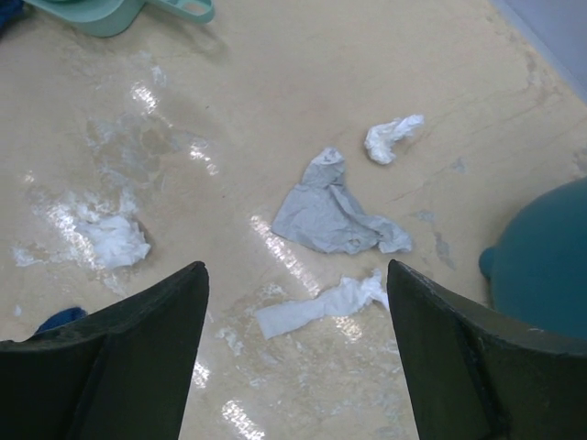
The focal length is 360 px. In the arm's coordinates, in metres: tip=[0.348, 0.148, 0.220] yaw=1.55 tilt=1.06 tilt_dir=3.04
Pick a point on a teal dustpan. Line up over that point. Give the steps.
Teal dustpan: at (96, 17)
Where the gripper would land: (268, 280)
Offset right in the picture: about -0.174 m
Offset up in the picture: about 0.253 m
Picture right, in the arm's axes = (cos(yaw), sin(yaw)) = (cos(1.55), sin(1.55)) = (0.021, 1.000)
Picture up, in the arm's axes = (-sin(yaw), cos(yaw)) = (-1.000, 0.021)
Move = offset right * picture right + offset up * picture up = -0.174 * (0.021, 1.000) + 0.253 * (-1.000, 0.021) = (-0.257, -0.169) m
Goal = tip + move = (0.348, 0.148) + (-0.257, -0.169) = (0.091, -0.021) m
Length of the move = sqrt((-0.257)^2 + (-0.169)^2) = 0.308 m
Lined up before moving (within 0.02 m)? 0.308 >= 0.02, so no
